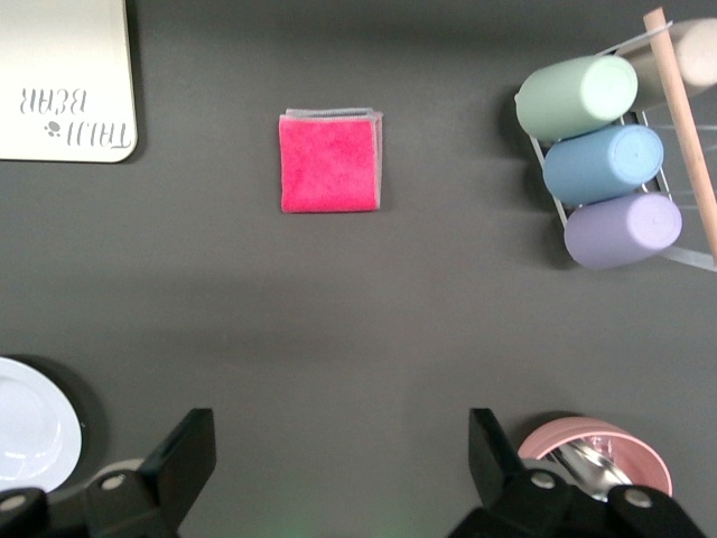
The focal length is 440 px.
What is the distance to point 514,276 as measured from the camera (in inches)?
22.23

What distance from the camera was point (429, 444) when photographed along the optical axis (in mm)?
622

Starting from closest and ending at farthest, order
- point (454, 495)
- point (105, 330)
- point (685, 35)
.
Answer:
point (685, 35) < point (105, 330) < point (454, 495)

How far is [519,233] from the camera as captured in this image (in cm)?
55.2

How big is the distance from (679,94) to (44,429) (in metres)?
0.85

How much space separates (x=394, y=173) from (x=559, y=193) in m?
0.19

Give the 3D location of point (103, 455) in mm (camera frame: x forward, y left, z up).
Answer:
(640, 385, -276)

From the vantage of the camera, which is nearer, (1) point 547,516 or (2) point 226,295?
(1) point 547,516

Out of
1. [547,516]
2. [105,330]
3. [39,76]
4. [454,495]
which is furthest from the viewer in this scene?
[454,495]

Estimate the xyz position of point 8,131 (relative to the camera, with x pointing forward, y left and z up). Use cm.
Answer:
(53.3, 43.8, 17.2)

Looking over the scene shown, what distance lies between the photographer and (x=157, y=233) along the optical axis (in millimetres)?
560

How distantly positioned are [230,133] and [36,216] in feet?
0.93

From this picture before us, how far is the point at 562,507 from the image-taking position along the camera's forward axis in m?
0.10

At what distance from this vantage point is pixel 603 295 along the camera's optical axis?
1.866 feet

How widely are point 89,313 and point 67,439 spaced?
18.5 centimetres

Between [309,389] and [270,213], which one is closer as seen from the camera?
[270,213]

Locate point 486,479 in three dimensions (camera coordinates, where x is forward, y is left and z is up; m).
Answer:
(0.126, -0.037, -0.061)

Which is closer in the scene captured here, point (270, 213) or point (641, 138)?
point (641, 138)

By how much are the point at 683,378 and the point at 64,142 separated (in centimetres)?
87.4

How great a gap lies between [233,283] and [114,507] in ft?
1.62

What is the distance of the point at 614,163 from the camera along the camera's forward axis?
380mm

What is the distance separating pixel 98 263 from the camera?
1.874ft

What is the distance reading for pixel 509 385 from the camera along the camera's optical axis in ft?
1.97
